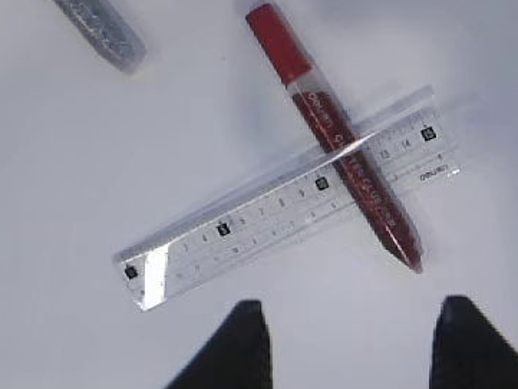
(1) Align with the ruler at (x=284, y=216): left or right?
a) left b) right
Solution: a
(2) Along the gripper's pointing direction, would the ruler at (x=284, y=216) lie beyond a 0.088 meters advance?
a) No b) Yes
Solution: b
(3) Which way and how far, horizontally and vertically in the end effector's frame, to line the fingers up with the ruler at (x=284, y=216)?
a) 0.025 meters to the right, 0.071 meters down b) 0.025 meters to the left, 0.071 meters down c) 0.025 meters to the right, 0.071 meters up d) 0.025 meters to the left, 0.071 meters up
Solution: b
